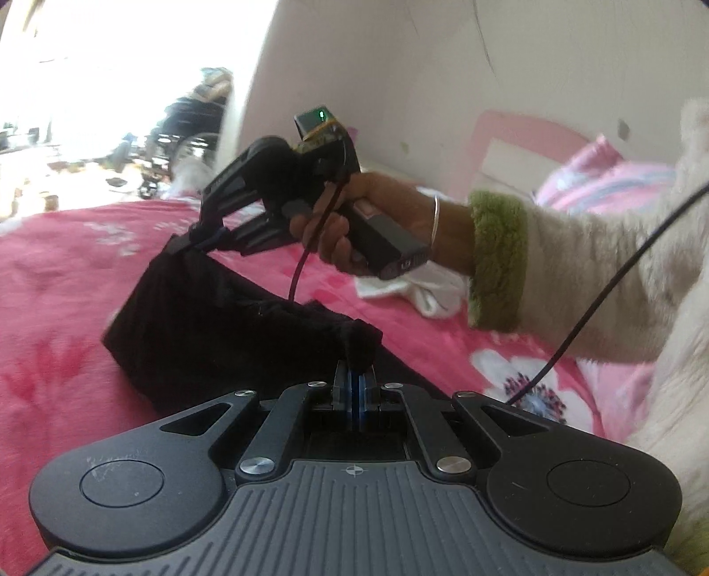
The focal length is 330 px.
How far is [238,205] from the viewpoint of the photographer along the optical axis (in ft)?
0.81

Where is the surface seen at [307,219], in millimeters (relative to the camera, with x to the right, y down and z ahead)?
(-36, -51, 236)

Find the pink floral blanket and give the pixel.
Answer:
(58, 275)

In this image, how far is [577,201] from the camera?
0.70 metres

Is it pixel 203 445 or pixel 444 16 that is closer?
pixel 203 445

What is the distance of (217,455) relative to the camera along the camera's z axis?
0.06m

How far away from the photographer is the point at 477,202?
0.837ft

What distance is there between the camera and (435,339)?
0.52 m

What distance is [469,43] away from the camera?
1.28 meters

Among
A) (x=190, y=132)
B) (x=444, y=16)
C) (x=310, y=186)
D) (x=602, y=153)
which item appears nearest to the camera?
(x=310, y=186)

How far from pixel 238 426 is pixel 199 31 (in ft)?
9.25

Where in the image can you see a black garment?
(213, 324)

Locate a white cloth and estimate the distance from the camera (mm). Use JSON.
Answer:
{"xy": [417, 293], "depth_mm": 580}

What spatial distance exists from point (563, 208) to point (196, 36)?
2656 millimetres

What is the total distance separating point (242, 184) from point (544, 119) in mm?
1404

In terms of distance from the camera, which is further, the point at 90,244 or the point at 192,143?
the point at 192,143

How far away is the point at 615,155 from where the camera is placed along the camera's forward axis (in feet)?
2.33

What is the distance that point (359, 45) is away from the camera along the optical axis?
157.0cm

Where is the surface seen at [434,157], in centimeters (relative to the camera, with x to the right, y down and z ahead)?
(40.0, -69.0, 158.7)

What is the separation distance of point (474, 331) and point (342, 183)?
17.10 inches
